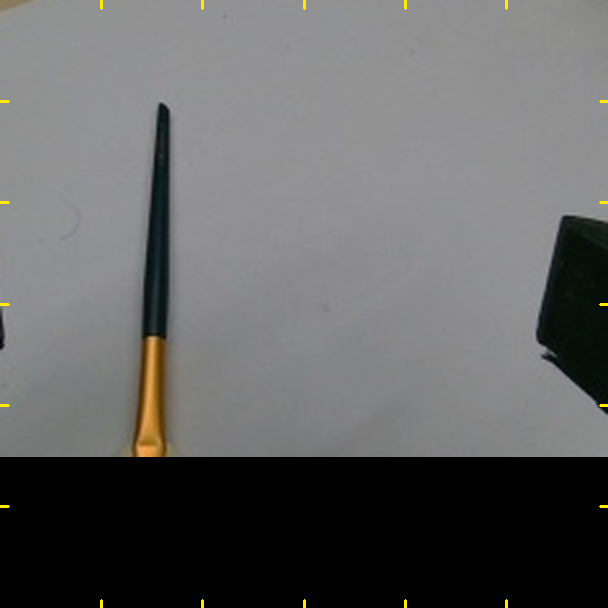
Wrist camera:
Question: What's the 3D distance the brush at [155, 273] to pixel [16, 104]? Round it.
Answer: ~11 cm

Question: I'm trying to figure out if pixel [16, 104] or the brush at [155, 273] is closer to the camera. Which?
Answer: The brush at [155, 273]

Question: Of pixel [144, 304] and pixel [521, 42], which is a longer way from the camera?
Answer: Pixel [521, 42]

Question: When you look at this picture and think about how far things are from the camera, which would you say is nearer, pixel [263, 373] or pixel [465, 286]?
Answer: Pixel [263, 373]

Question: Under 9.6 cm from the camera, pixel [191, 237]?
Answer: No

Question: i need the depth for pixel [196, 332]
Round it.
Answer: ~17 cm

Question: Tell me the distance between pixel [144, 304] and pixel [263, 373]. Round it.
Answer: ~4 cm

